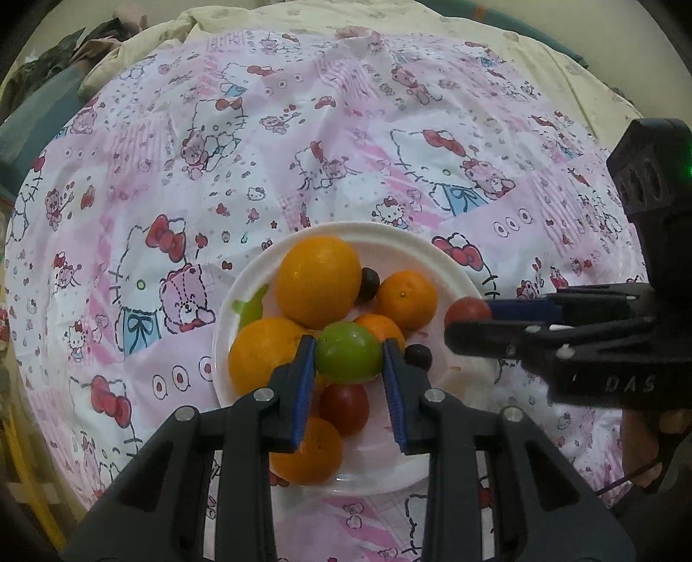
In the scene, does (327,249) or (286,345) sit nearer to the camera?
(286,345)

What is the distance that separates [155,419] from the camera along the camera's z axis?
0.137 metres

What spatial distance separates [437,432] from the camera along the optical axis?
64 mm

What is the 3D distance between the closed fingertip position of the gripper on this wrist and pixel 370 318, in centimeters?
4.0

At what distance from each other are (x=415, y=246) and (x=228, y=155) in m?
0.218

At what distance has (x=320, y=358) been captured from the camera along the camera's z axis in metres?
0.111

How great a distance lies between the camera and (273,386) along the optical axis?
85 mm

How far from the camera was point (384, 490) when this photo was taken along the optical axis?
122 mm

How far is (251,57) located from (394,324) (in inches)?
20.59

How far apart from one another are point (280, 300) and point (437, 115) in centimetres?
31.6

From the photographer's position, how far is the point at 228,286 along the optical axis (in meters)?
0.187

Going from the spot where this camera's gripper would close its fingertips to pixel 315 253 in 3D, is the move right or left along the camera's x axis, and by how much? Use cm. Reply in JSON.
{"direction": "left", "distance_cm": 1.9}

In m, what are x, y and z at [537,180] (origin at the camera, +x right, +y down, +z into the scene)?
(0.233, -0.120, 0.250)

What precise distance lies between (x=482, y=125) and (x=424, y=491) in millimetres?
416

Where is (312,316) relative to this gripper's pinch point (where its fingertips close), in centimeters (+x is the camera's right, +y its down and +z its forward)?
(-2.1, -1.1, 3.1)

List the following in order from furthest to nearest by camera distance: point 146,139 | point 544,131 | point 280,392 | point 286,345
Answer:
1. point 544,131
2. point 146,139
3. point 286,345
4. point 280,392

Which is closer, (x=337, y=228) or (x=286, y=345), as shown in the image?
(x=286, y=345)

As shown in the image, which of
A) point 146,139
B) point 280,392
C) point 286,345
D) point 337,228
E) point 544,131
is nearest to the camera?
point 280,392

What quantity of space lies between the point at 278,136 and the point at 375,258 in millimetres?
178

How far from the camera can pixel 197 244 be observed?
201mm

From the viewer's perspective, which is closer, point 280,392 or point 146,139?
point 280,392

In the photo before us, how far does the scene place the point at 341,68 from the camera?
310mm

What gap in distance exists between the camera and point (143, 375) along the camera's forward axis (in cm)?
14.9

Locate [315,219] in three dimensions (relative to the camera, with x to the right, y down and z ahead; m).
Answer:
(-0.028, -0.050, 0.227)

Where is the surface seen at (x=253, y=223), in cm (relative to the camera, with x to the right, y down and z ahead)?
(-7.9, -4.5, 21.0)

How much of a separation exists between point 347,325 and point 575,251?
294 millimetres

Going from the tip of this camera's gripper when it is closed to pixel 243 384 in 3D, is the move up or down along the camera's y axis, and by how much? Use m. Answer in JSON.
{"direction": "down", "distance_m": 0.024}
